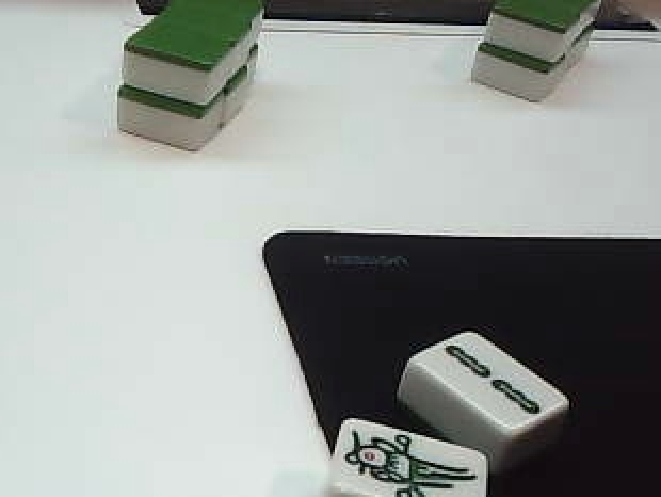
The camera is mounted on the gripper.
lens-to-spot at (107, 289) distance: 36.2 cm
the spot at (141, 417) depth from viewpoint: 30.5 cm
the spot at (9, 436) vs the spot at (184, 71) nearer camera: The spot at (9, 436)
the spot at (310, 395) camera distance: 32.8 cm
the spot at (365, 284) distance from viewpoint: 39.2 cm
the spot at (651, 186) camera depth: 52.3 cm
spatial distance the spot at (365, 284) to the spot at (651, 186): 20.3 cm
